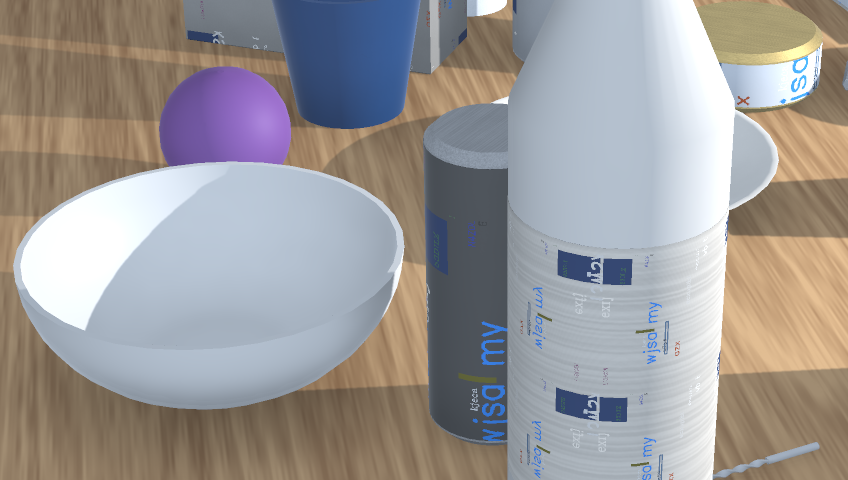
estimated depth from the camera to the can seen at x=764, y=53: 108.1cm
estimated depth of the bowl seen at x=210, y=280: 92.4cm
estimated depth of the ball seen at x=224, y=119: 97.8cm
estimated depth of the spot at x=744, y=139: 102.7cm
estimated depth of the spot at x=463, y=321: 79.0cm
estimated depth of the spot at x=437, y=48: 115.4cm
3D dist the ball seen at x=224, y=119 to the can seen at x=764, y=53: 30.4cm
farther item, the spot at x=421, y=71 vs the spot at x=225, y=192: the spot at x=421, y=71
